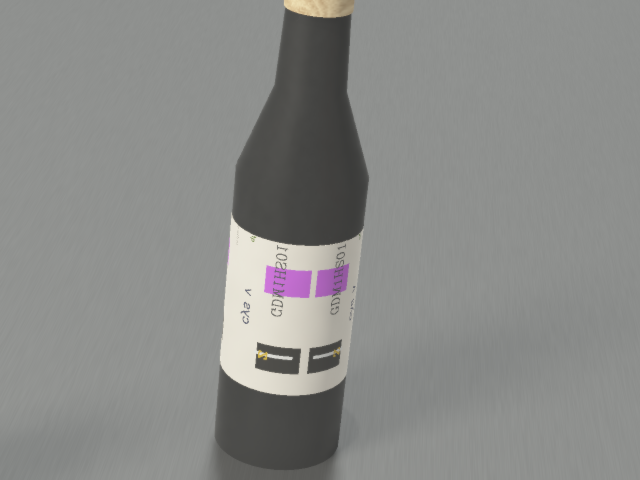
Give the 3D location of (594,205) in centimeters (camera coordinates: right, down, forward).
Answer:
(18.4, -2.3, 110.2)

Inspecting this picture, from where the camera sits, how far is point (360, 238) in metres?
0.737

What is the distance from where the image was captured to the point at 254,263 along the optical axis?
0.726 m

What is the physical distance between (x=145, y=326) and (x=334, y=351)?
166 mm

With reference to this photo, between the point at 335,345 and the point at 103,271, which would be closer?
the point at 335,345

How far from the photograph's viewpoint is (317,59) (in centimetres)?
69.7

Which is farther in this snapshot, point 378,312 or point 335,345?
point 378,312

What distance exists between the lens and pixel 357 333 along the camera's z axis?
0.897 metres

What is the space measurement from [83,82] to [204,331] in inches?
15.83

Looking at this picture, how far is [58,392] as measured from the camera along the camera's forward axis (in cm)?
80.8

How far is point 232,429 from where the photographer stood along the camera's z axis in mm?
764

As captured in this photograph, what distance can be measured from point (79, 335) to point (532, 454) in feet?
0.806

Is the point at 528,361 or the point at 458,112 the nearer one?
the point at 528,361

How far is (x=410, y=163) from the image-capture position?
1140mm

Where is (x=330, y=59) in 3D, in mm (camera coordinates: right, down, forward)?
(4, -77, 698)

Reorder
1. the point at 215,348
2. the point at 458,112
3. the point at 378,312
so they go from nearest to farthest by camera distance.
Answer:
the point at 215,348 < the point at 378,312 < the point at 458,112

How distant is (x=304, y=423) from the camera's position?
0.755 meters

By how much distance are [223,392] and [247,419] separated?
1.9 cm

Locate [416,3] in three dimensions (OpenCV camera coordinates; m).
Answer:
(0.089, -0.219, 1.517)

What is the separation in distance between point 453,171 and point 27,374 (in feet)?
1.345

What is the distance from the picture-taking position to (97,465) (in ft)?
2.465

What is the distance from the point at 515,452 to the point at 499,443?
0.010 meters

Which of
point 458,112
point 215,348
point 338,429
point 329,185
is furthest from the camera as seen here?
point 458,112
